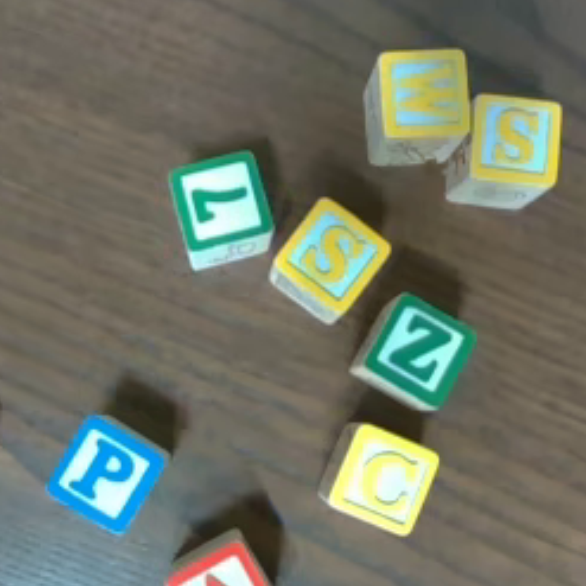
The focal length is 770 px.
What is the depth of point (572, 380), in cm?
29.0
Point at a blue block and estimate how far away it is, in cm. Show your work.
Position in the image: (112, 466)
Edge pixels: (83, 513), (131, 431)
Size in the image = √((131 - 83)² + (513 - 431)²) = 95 px
True size ≈ 3.1 cm
Distance = focal length · true size / size in the image = 770 · 3.1 / 95 = 25.1 cm
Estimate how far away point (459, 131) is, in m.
0.262
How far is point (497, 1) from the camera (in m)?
0.297
